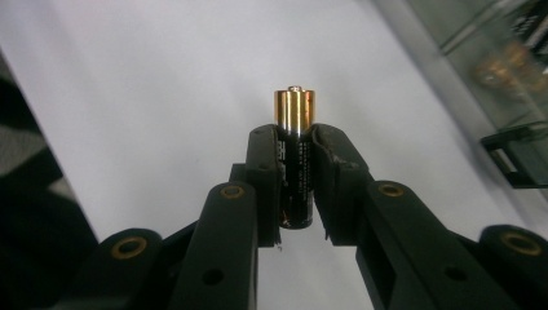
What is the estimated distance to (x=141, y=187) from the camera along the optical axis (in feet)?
0.487

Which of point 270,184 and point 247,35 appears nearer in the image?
point 270,184

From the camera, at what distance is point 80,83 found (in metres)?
0.153

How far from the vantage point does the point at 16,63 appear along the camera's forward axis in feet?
0.513

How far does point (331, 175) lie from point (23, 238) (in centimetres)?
22.3

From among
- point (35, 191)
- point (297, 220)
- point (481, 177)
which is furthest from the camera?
point (35, 191)

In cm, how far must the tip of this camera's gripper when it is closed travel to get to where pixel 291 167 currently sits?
2.2

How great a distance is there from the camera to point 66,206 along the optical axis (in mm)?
195

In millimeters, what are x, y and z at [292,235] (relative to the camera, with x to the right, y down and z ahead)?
(10, 41, 142)

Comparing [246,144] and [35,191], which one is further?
[35,191]

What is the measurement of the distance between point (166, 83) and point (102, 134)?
45mm

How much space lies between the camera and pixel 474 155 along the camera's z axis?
13.6 centimetres

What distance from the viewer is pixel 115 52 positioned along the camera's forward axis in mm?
152

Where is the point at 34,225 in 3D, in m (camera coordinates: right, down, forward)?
(-0.164, 0.048, 0.191)

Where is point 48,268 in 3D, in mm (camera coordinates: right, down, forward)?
(-151, 76, 187)

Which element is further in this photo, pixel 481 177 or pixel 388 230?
pixel 481 177

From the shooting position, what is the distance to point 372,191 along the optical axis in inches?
2.76

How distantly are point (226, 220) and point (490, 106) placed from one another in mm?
134

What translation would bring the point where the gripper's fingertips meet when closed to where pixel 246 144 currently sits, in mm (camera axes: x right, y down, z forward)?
(-23, -12, 33)

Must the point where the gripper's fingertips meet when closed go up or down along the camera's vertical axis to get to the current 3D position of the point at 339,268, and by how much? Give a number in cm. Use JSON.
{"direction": "down", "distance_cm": 5.0}

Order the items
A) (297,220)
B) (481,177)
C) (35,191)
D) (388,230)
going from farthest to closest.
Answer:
(35,191) > (481,177) > (297,220) > (388,230)

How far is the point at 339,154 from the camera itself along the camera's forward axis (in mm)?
80

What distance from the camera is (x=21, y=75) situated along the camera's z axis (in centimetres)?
15.6

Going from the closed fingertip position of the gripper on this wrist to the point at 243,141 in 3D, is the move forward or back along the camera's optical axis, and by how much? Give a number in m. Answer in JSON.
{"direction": "forward", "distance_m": 0.033}

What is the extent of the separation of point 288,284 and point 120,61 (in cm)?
14.8

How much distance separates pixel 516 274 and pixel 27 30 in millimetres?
229

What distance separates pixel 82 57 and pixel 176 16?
57 millimetres
